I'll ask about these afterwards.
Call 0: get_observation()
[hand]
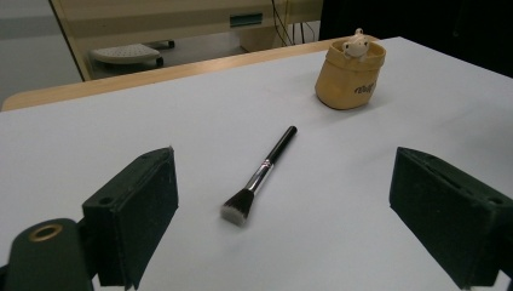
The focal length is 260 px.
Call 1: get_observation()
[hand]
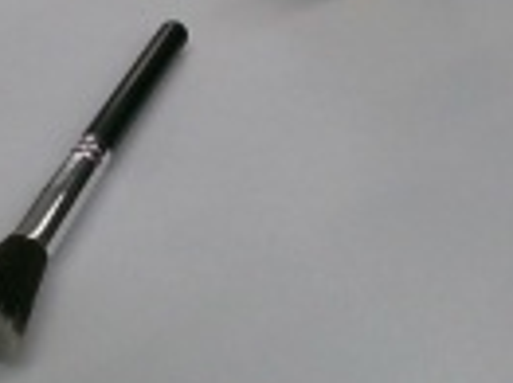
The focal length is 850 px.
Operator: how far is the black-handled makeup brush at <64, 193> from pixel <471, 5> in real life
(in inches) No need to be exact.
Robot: around 8 in
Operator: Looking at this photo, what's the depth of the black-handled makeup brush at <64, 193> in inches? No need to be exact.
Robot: around 10 in
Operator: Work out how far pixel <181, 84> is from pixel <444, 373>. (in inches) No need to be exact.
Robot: around 5 in
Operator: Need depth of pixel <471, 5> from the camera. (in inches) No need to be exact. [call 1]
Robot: around 15 in
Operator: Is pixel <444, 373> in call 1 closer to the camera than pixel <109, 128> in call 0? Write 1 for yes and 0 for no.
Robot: 1
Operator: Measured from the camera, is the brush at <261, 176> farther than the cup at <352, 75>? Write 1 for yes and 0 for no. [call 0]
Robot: 0
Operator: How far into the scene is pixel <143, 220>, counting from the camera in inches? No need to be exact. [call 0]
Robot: around 3 in
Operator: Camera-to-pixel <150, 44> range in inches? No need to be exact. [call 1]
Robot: around 12 in
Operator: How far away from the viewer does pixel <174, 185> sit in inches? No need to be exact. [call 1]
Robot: around 11 in
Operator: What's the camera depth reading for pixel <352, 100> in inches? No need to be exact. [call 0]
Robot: around 14 in
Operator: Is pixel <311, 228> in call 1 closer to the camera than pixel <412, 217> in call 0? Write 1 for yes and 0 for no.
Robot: 0
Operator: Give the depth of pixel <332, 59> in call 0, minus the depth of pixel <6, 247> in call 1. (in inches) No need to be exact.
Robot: 5 in
